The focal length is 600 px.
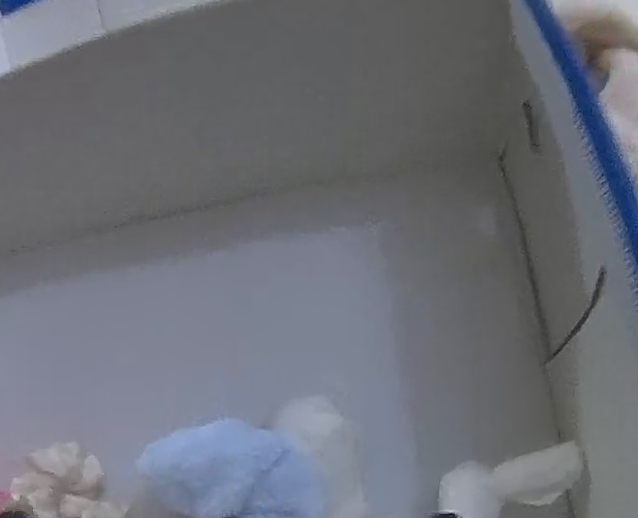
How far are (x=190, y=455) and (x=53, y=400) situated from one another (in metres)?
0.13

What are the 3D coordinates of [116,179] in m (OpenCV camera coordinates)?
(-0.101, -0.042, 0.289)

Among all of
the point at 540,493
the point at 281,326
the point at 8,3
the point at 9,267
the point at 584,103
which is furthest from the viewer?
the point at 8,3

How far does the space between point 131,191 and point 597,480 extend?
252 millimetres

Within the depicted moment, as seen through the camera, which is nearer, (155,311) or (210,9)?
(210,9)

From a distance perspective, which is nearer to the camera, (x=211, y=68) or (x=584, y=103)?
(x=584, y=103)

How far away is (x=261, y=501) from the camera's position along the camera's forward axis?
190 millimetres

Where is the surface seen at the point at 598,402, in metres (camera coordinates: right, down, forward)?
(0.094, 0.043, 0.179)

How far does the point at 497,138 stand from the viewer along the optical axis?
27.8 centimetres

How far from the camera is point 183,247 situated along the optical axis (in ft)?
1.01

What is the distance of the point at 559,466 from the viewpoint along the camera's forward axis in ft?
0.63

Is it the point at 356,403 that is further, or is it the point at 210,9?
the point at 356,403

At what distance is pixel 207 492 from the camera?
191 mm

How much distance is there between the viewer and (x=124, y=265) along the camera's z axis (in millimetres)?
310

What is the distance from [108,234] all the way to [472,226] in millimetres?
196

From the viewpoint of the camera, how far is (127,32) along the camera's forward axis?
21.4 cm

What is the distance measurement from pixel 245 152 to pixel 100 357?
0.13 meters

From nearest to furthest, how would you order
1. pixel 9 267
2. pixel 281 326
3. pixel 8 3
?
pixel 281 326 < pixel 9 267 < pixel 8 3

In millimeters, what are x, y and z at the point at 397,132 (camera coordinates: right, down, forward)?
(37, -60, 276)

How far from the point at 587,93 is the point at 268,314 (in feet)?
0.57

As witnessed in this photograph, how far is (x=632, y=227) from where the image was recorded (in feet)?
0.45

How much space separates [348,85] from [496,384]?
0.456 feet

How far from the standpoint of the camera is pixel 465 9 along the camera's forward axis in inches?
8.43
